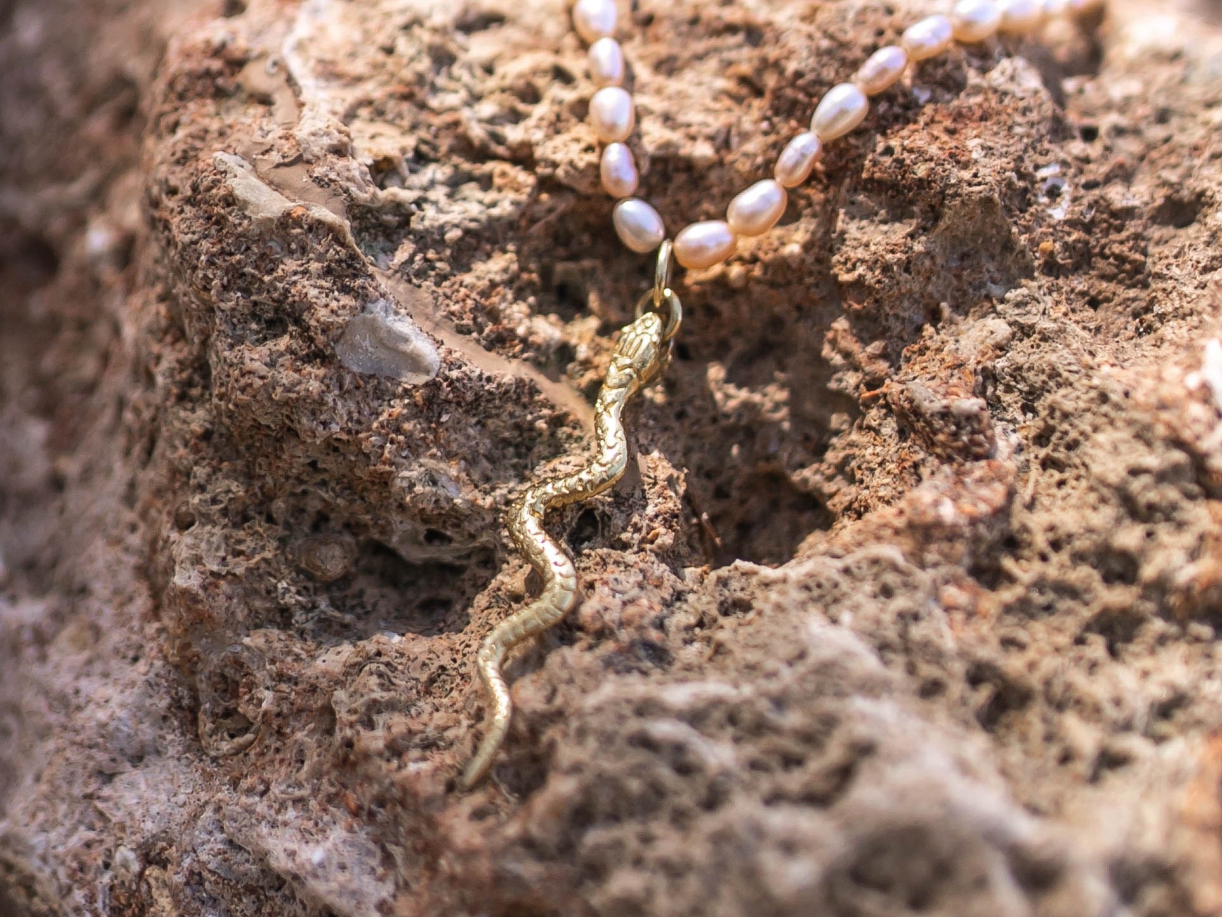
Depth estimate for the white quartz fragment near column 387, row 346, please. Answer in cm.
~15.5 centimetres
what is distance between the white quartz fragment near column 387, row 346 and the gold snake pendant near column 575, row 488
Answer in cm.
~1.8 centimetres
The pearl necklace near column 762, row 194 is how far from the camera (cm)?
~16.5 centimetres
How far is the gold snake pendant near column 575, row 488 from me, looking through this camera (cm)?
~15.3 centimetres
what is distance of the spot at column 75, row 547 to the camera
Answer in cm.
~16.9 centimetres
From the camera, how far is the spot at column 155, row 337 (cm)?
~16.4 centimetres
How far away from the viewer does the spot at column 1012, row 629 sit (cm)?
~14.3 centimetres
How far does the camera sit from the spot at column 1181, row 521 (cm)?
~14.4 centimetres
